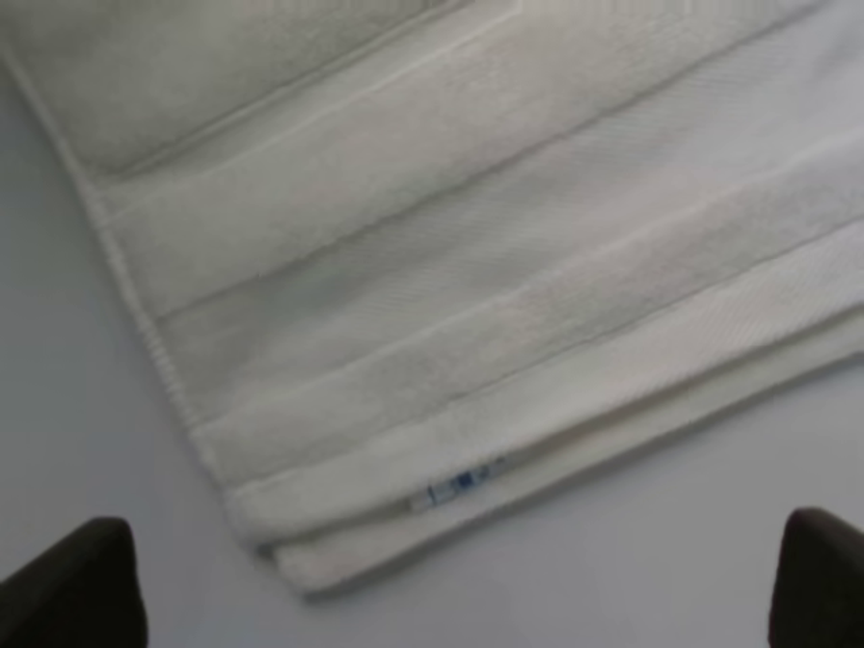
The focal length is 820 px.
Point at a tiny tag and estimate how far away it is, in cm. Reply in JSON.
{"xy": [442, 492], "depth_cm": 21.0}
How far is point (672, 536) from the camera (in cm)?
21.0
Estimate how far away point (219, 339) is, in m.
0.21
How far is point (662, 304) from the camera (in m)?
0.20
